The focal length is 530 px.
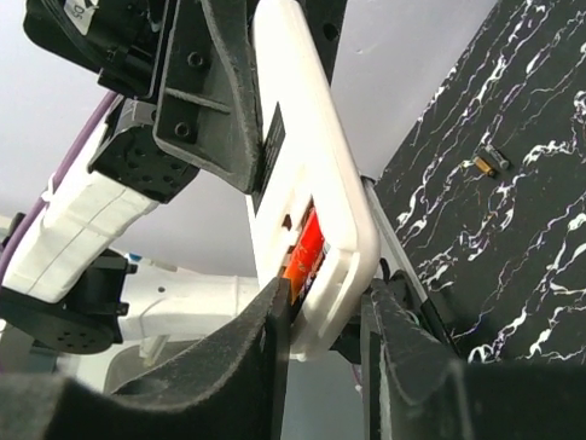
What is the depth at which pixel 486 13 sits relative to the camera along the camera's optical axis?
2.356 feet

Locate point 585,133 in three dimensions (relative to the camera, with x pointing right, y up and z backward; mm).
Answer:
(290, 86, -490)

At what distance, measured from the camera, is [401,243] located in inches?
27.94

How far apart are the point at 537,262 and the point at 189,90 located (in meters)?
0.403

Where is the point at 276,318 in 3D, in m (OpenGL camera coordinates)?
(-0.004, -0.023, -0.121)

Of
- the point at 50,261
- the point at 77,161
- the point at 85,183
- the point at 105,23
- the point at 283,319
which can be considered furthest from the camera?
the point at 50,261

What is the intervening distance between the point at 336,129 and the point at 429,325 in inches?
19.76

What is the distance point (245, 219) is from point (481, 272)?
417 millimetres

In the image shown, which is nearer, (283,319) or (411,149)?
(283,319)

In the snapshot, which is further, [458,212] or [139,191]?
[458,212]

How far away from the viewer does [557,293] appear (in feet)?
1.508

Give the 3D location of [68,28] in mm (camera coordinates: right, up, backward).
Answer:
(-117, 101, -290)

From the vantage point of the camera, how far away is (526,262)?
1.653 feet

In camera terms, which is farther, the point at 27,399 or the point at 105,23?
the point at 105,23

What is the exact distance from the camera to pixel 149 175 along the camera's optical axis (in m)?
0.365

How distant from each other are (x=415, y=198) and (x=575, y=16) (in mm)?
295

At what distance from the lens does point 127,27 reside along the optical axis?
0.945 feet

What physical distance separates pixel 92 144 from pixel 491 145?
0.440 meters

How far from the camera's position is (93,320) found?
50.5 centimetres

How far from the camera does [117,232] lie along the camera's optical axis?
0.424 meters

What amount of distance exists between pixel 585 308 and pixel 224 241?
0.582 meters

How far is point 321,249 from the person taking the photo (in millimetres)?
129

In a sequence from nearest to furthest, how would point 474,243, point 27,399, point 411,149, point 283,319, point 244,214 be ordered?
point 27,399 → point 283,319 → point 474,243 → point 411,149 → point 244,214
